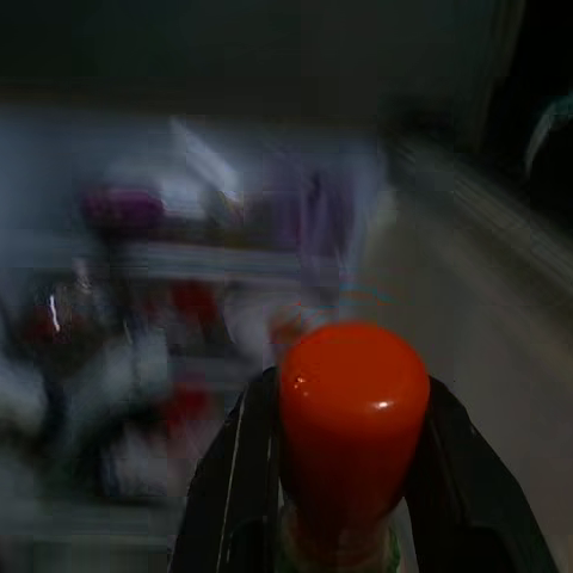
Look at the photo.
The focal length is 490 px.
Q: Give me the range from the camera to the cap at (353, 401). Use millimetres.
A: Depth: 71 millimetres.
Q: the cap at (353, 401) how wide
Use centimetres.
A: 2.1 centimetres wide.
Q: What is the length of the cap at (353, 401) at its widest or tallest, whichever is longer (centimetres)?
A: close to 3.6 centimetres
